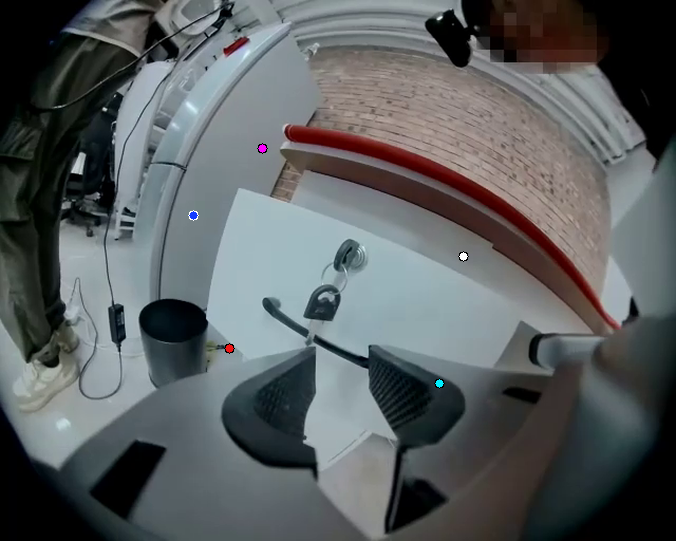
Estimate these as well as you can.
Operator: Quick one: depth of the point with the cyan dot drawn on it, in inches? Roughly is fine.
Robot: 2 in.
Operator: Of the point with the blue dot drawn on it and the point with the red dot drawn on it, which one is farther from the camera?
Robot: The point with the red dot drawn on it.
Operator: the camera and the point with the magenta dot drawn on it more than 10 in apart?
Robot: Yes.
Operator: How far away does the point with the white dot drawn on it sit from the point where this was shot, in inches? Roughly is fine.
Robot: 8 in.
